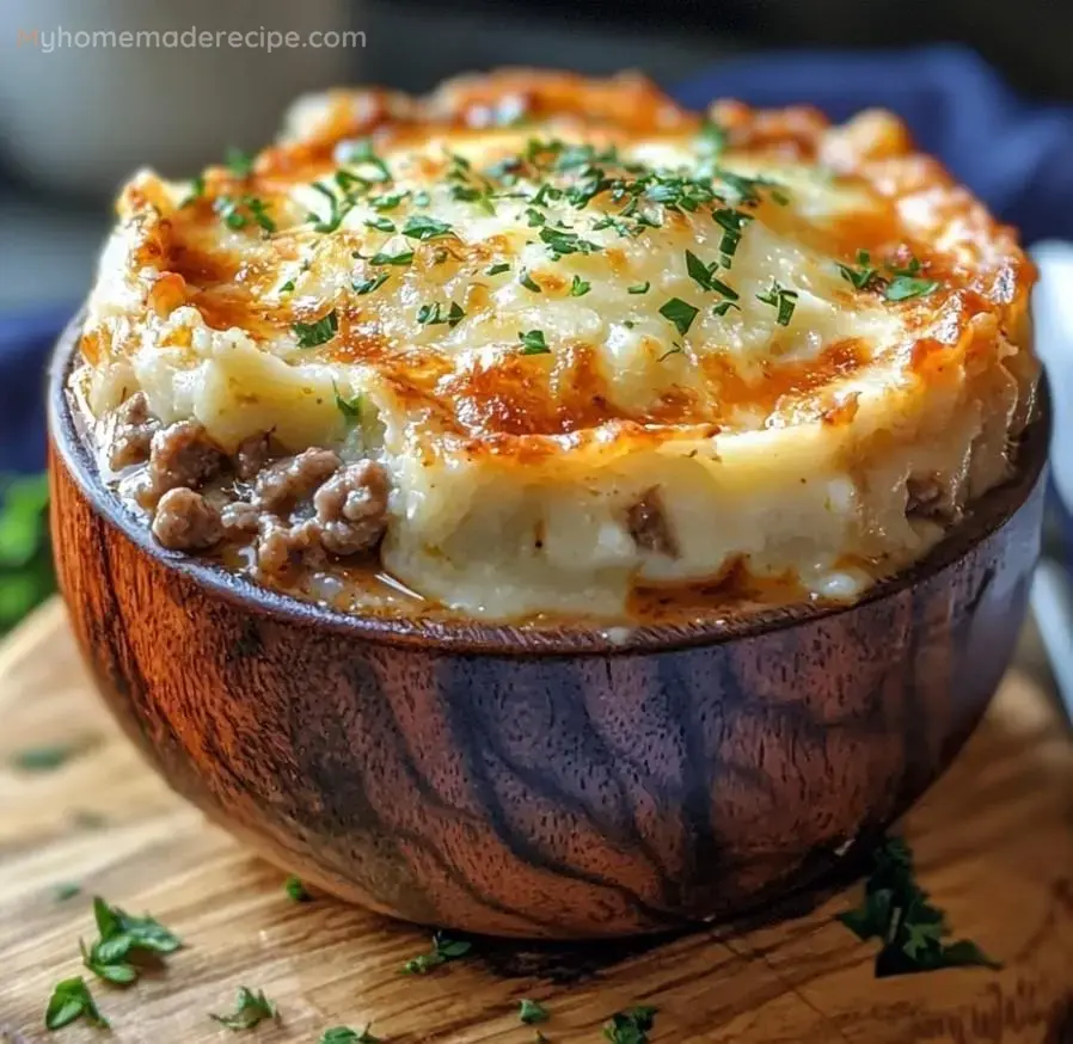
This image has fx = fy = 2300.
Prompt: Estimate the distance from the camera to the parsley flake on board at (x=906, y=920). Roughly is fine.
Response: 338 mm

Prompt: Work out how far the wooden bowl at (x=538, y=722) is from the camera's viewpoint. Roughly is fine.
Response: 295 mm

